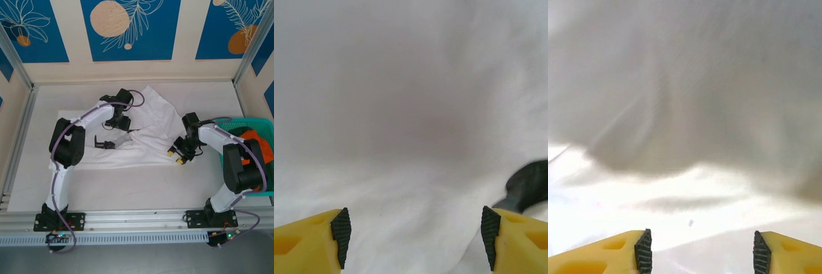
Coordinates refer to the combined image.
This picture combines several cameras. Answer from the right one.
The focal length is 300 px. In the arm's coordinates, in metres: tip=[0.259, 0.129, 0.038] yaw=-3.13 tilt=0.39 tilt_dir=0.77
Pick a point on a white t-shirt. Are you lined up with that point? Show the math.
White t-shirt: pixel (745, 94)
Where the gripper would land: (724, 181)
Error right in the picture ≈ 0.004 m
Error up in the picture ≈ 0.041 m
Picture right, in the arm's axes = (cos(yaw), sin(yaw)) = (cos(-3.13), sin(-3.13)) = (-1.000, -0.012)
Picture up, in the arm's axes = (-sin(yaw), cos(yaw)) = (0.012, -1.000)
Move = error right · picture right + error up · picture up = 0.004 · (-1.000, -0.012) + 0.041 · (0.012, -1.000) = (-0.004, -0.041) m
Goal = tip + move = (0.259, 0.129) + (-0.004, -0.041) = (0.255, 0.088) m
Length of the move = √((-0.004)² + (-0.041)²) = 0.041 m
Lined up (within 0.02 m)? 0.041 ≥ 0.02, so no
